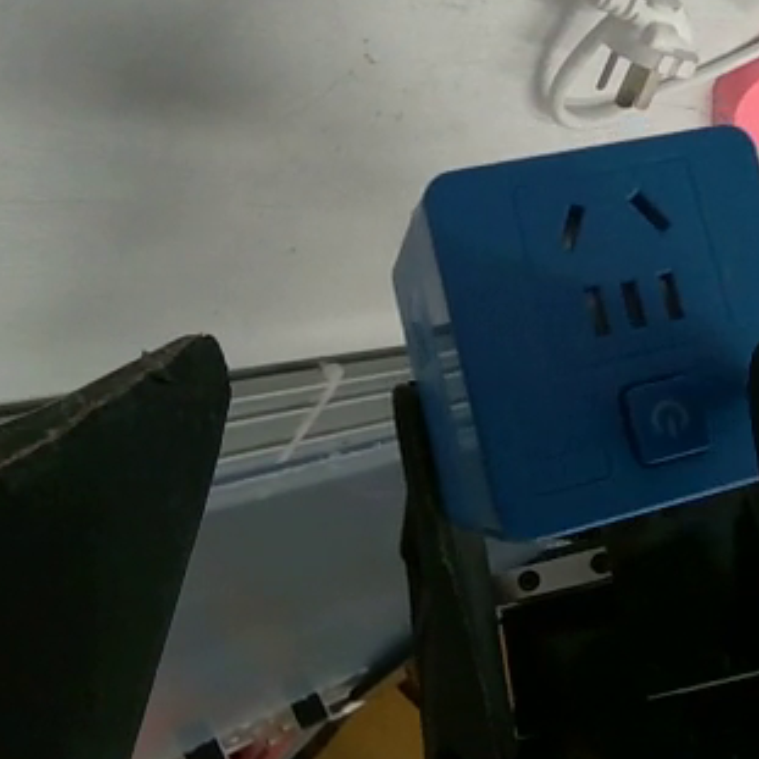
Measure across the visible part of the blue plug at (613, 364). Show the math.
True size ≈ 5.8 cm
Endpoints: (564, 155), (649, 512)
Size in pixels = √((649 - 564)² + (512 - 155)²) = 367 px
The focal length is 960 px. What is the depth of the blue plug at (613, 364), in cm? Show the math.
Depth = focal length × true size / size in pixels = 960 × 5.8 / 367 = 15.2 cm
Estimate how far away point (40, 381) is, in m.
0.327
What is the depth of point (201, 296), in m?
0.344
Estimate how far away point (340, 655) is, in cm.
85.6
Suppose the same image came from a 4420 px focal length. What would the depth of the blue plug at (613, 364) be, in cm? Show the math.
Depth = focal length × true size / size in pixels = 4420 × 5.8 / 367 = 69.9 cm
